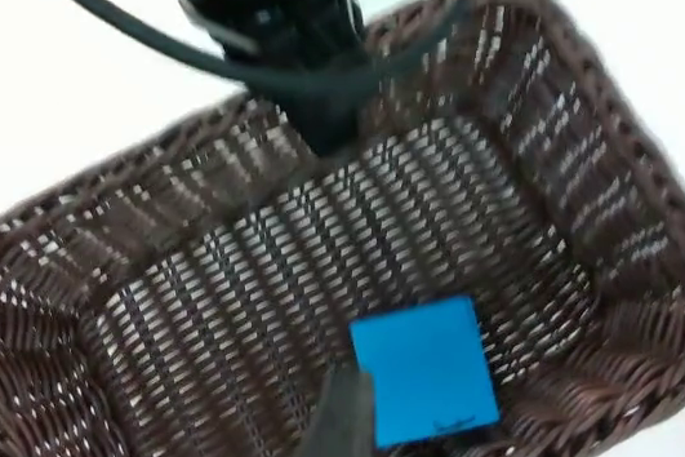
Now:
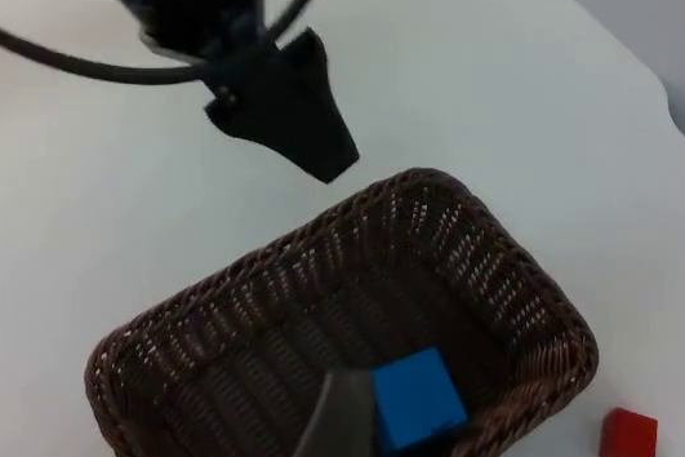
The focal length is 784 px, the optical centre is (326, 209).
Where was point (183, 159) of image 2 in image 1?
hidden
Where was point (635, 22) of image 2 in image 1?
out of view
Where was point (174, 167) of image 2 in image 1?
hidden
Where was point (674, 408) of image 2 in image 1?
out of view
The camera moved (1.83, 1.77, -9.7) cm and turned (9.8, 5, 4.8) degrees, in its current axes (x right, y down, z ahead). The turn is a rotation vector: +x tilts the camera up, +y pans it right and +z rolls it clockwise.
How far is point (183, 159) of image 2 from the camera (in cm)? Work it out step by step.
Match in image 1: hidden, so can't triangulate
Estimated depth ≈ 64.2 cm
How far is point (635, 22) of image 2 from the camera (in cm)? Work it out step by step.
Match in image 1: out of view, so can't triangulate
Estimated depth ≈ 72.5 cm
